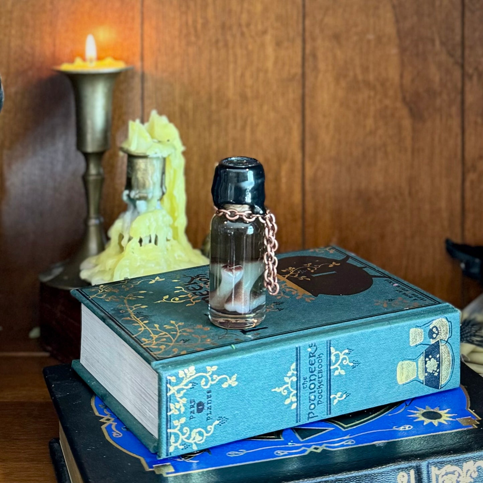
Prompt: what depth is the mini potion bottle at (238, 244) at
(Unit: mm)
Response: 571 millimeters

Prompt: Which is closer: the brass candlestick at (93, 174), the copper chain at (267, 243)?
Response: The copper chain

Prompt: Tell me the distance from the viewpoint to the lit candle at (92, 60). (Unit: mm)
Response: 767 millimeters

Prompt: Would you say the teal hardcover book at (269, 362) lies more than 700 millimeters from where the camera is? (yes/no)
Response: No

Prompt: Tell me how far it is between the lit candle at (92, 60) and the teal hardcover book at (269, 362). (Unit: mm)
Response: 288 millimeters

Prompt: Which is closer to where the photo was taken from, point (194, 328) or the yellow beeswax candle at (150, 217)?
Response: Point (194, 328)

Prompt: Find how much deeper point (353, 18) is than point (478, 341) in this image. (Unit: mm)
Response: 108 millimeters

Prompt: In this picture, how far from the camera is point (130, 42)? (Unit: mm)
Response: 796 millimeters

